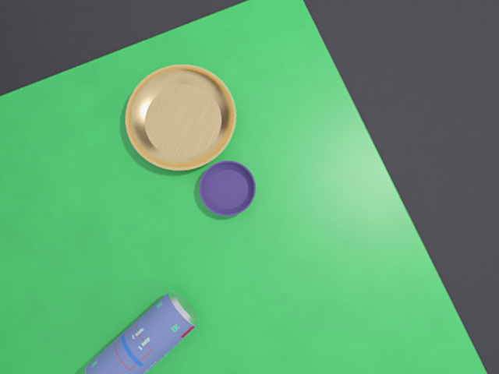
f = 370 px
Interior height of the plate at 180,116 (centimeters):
1.7
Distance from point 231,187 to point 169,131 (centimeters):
11.6
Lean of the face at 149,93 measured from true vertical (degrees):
56
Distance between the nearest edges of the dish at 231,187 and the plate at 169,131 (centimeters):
0.6
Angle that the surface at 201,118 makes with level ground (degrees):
0
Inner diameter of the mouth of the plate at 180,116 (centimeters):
14.1
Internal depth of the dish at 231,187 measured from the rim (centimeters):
1.1
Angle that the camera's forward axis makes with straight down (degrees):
9
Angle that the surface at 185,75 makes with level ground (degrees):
39
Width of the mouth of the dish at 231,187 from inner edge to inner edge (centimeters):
6.9
